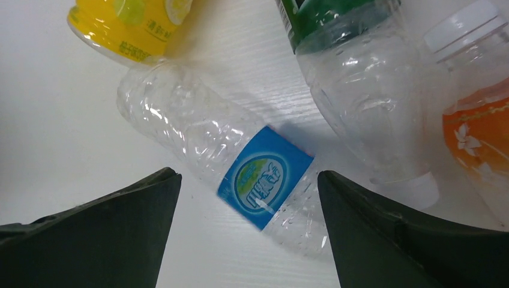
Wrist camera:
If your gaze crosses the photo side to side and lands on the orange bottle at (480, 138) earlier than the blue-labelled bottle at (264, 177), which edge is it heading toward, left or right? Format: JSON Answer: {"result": "left"}
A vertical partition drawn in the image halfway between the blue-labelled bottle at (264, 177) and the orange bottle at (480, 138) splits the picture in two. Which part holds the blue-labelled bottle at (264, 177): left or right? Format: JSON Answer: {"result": "left"}
